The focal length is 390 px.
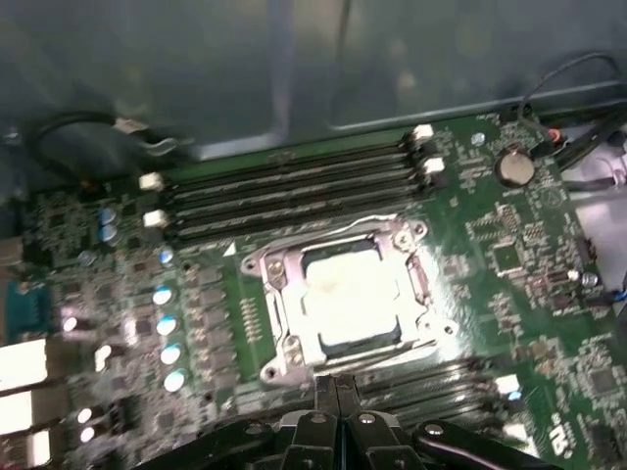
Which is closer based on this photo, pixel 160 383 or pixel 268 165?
pixel 160 383

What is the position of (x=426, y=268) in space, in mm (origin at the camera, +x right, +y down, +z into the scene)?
(62, 16, 211)

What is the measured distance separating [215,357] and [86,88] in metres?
0.128

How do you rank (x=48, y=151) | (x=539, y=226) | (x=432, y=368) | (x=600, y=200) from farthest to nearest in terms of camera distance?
(x=600, y=200) > (x=539, y=226) > (x=432, y=368) > (x=48, y=151)

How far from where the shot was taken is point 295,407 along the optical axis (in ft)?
0.619

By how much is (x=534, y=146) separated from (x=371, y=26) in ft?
0.465

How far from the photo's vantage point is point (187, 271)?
202 mm

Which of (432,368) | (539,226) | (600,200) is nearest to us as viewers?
(432,368)

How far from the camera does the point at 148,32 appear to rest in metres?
0.131

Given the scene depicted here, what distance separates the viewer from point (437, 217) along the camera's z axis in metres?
0.219

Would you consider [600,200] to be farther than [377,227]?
Yes

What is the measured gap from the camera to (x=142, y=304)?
19.7cm

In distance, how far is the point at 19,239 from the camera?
0.177m

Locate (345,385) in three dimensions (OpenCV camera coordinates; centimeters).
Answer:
(1.2, 5.3, 14.1)

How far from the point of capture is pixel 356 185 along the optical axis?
21.6 cm

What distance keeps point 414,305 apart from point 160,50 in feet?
0.528

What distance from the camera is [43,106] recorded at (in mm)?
151

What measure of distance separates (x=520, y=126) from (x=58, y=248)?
0.896 feet

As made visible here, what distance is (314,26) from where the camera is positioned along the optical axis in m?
0.144

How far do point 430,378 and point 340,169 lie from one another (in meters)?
0.120

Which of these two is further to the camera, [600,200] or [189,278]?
[600,200]

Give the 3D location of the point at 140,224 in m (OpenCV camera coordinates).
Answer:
(-0.091, -0.008, 0.207)

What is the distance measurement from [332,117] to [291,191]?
45 millimetres
